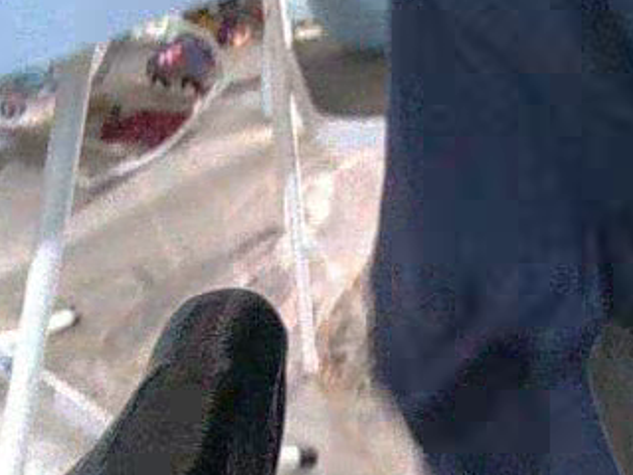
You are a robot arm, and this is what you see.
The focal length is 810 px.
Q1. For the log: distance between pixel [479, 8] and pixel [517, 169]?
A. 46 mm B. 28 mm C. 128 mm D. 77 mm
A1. B.

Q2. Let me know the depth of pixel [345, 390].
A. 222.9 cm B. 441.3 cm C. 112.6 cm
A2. C.

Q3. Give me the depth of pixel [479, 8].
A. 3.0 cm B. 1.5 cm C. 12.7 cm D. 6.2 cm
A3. C.

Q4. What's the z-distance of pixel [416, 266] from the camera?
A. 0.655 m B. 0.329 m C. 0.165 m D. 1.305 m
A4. C.

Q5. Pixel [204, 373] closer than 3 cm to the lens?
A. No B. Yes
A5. A.

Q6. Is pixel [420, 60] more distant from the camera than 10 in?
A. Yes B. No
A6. B.

